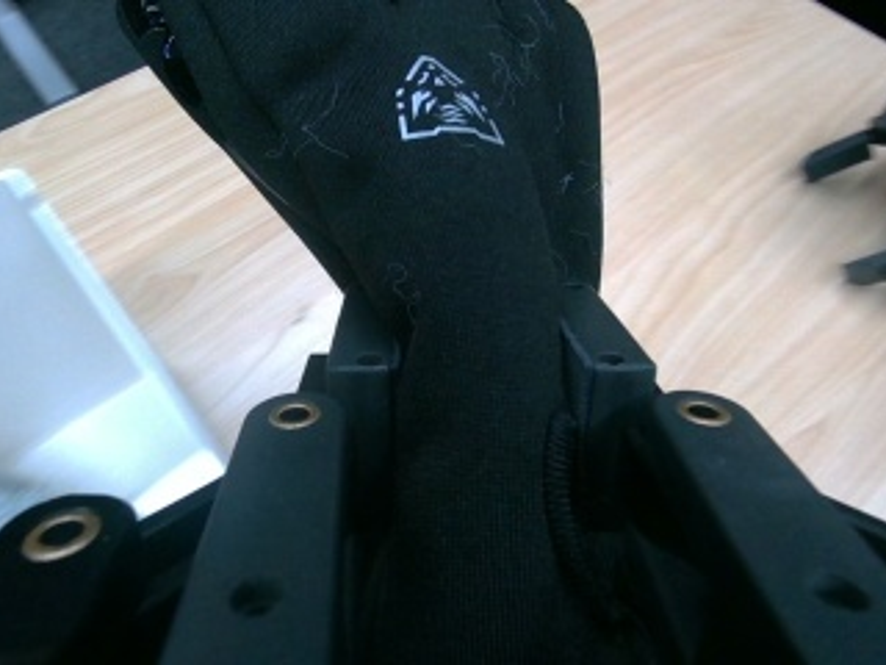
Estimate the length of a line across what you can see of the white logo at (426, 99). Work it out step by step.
Real size ≈ 1.5 cm
Endpoints: (394, 98), (485, 101)
Size in pixels = sqrt((485 - 394)^2 + (101 - 98)^2) = 91 px
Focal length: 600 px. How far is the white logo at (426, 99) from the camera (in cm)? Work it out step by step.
Depth = focal length * real size / size in pixels = 600 * 1.5 / 91 = 9.9 cm
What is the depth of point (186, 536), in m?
0.070
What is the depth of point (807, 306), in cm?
36.6
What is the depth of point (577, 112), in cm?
12.4
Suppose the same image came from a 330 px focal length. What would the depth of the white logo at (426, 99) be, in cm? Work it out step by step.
Depth = focal length * real size / size in pixels = 330 * 1.5 / 91 = 5.4 cm
